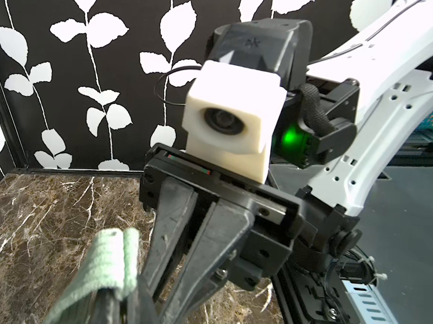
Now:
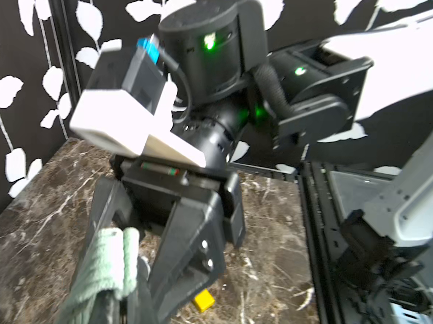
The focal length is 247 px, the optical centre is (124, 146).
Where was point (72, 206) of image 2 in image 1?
[10, 250]
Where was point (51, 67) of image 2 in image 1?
out of view
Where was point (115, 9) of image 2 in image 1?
[39, 32]
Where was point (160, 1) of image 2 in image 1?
[83, 20]
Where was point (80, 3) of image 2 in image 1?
[1, 28]
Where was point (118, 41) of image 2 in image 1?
[47, 65]
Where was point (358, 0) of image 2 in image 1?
[256, 6]
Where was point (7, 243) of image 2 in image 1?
out of view
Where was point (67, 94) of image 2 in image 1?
out of view
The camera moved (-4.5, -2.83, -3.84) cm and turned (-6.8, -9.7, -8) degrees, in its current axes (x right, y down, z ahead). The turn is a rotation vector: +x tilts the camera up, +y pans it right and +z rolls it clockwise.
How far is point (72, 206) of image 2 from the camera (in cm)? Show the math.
Match in image 1: (10, 250)
Lens distortion: small, but non-square pixels can throw off triangulation
Depth ≈ 65.5 cm
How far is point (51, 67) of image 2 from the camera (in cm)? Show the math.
Match in image 1: out of view, so can't triangulate
Depth ≈ 76.5 cm
